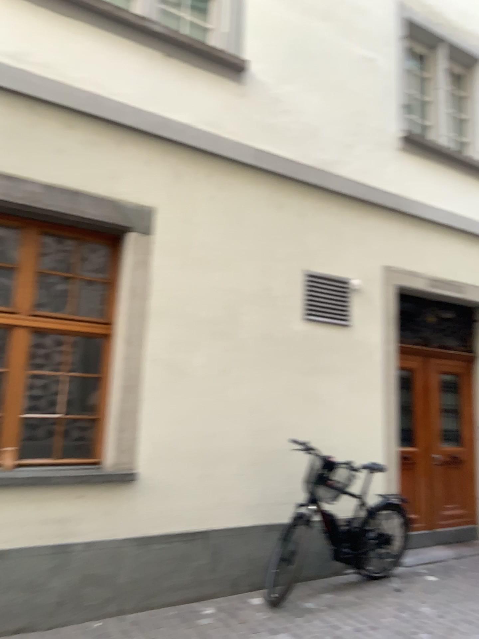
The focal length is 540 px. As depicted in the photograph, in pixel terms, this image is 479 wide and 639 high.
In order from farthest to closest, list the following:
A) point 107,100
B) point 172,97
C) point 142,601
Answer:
point 172,97 > point 107,100 > point 142,601

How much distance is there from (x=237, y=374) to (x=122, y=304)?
1171 millimetres

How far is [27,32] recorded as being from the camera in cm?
401

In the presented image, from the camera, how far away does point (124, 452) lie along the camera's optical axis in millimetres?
4051

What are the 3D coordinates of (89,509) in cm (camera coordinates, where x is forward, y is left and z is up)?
(386, 108, -137)

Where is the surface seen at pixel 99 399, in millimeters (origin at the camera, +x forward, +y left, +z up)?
(4160, 1086, -630)

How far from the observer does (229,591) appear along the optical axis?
4.32 m

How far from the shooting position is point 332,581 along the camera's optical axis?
468 cm

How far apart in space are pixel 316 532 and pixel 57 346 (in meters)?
2.62

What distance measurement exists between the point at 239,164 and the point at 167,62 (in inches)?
41.8

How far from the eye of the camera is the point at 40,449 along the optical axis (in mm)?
3979

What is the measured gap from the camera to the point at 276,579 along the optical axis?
4531 millimetres

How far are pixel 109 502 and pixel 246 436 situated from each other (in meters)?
1.27

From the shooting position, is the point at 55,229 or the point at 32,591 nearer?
the point at 32,591

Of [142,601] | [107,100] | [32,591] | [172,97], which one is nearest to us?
[32,591]

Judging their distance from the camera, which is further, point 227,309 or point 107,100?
point 227,309

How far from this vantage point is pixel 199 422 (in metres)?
4.43

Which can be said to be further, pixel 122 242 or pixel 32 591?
pixel 122 242

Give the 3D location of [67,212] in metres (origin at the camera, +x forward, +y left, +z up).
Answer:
(4.06, 1.31, 0.79)

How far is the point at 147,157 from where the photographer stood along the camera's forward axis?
4449 mm

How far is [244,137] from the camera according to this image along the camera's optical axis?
4.88m

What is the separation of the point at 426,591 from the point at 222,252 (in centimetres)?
334

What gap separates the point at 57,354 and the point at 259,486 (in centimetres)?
203
